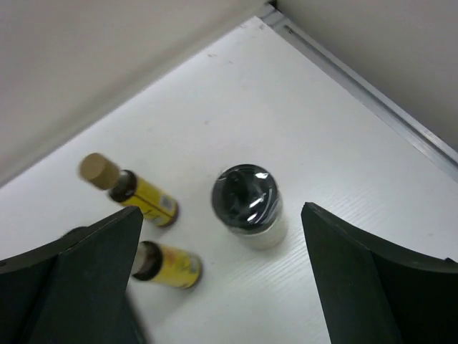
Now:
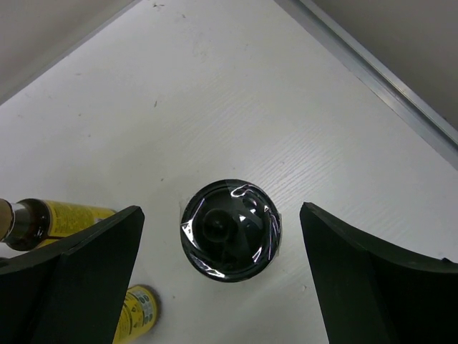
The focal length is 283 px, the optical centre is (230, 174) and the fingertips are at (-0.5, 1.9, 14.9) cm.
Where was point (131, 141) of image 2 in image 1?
[186, 148]
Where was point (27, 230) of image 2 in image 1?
[123, 188]
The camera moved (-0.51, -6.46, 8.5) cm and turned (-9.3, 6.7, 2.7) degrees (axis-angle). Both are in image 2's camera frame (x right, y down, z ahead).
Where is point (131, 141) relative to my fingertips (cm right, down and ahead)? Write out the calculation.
Match in image 1: (186, 148)
Lens distortion: small
With the camera's turn undone = (186, 148) rotated by (9.3, -6.7, -2.7) degrees = (147, 102)
Parallax in y = 102 - 141 = -39 px
Pixels from centre = 102 - 174 = -72 px
Depth = (focal length × move down - pixels from centre × move ahead) / parallax = (283 × (-6.46) - (-72) × 8.5) / (-39) = (-1828.18 - (-612)) / (-39) = -1216.18 / (-39) = 31.2 cm
Right of the camera = (x - centre x) × depth / focal length = (131 - 230) × 31.2 / 283 = -10.9 cm
Down from the camera = (y - centre y) × depth / focal length = (141 - 174) × 31.2 / 283 = -3.6 cm
From the fingertips = (right, down, depth) - fingertips = (-10.9, -3.6, 31.2) - (-0.5, 1.9, 14.9) = (-10.4, -5.5, 16.3) cm
Between the fingers? no
